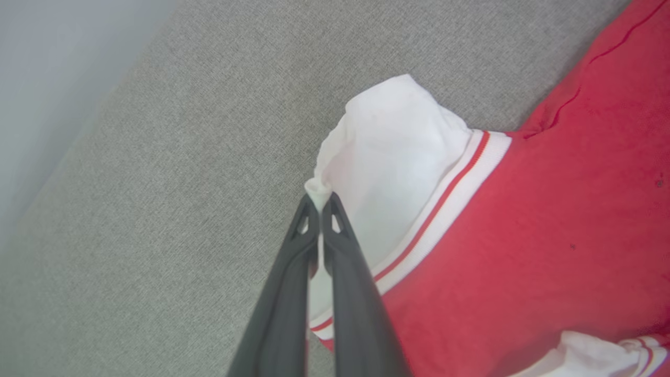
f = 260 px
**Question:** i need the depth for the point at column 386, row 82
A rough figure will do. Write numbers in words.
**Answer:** six inches

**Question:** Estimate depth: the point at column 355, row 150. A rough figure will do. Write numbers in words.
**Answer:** six inches

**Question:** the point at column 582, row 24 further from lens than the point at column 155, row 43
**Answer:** no

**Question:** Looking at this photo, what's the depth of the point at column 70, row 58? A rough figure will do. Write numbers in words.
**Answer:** eleven inches

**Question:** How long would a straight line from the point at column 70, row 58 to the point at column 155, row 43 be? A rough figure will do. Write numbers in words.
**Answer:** seven inches

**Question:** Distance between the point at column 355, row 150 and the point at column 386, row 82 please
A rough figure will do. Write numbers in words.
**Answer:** two inches

